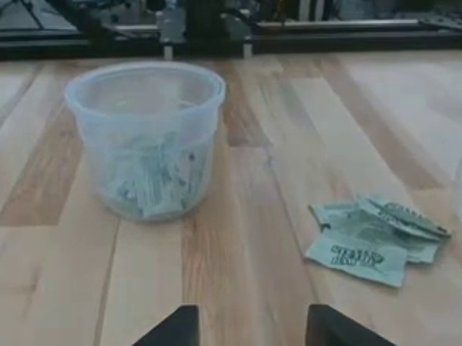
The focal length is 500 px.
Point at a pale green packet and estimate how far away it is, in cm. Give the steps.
Position in the image: (374, 261)
Edge pixels: (313, 243), (404, 269)
Size in the image = sqrt((404 - 313)^2 + (269 - 243)^2) = 95 px
Physical size ≈ 5.9 cm
Depth = focal length * physical size / size in the image = 500 * 5.9 / 95 = 31.1 cm
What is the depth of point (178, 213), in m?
0.355
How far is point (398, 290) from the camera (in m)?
0.296
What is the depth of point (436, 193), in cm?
38.4
